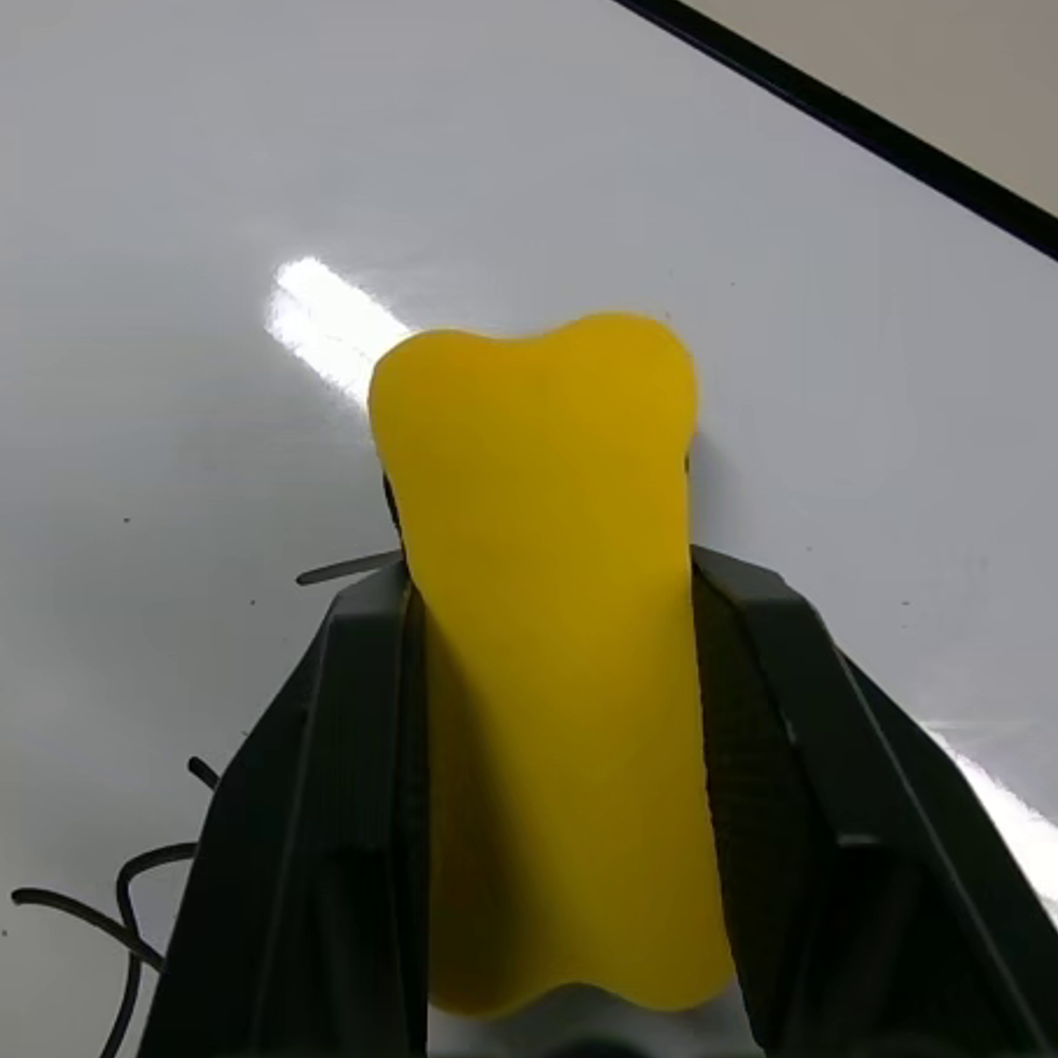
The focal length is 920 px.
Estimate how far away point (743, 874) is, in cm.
7.6
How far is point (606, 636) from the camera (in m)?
0.088
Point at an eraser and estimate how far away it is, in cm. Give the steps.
Position in the image: (545, 645)
Endpoints: (528, 338), (572, 983)
Apparent size = √((572 − 528)² + (983 − 338)²) = 646 px
Physical size ≈ 6.4 cm
Depth = focal length × physical size / apparent size = 920 × 6.4 / 646 = 9.1 cm
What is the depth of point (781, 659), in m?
0.074
